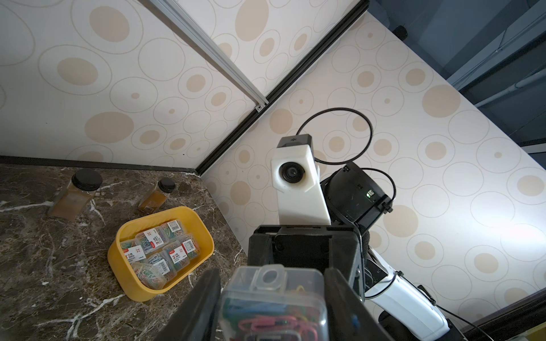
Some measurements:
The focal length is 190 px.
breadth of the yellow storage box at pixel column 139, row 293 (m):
0.171
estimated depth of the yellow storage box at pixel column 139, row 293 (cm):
37.6
